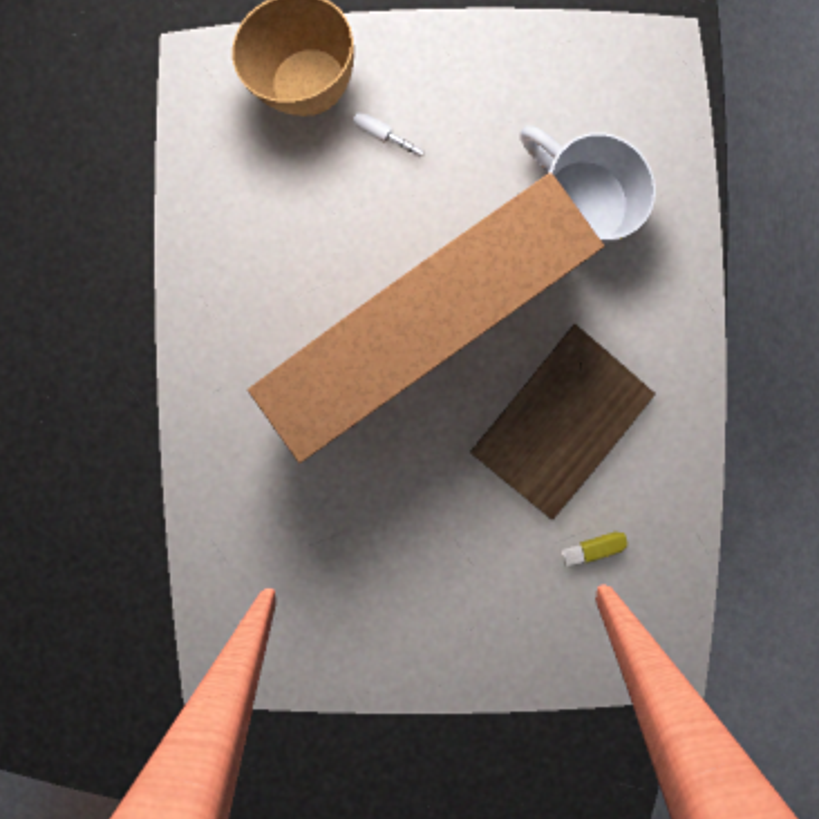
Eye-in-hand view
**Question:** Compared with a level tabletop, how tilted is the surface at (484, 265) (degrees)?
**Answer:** 0

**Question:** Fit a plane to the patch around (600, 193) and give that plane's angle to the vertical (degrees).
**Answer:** 90

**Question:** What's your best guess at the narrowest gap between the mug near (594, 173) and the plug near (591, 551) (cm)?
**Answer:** 21

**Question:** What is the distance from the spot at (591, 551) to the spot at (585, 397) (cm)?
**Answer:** 12

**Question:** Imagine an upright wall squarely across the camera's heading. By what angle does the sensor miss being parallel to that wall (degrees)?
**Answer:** 85

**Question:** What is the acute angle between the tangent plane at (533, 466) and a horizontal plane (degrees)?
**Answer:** 0

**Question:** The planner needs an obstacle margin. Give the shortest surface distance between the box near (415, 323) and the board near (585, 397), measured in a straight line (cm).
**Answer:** 4

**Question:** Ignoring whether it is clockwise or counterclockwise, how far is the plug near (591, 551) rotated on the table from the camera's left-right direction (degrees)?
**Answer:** 16

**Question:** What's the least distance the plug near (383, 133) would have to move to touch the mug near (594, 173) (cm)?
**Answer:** 7

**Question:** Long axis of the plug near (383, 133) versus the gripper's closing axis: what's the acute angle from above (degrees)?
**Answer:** 32

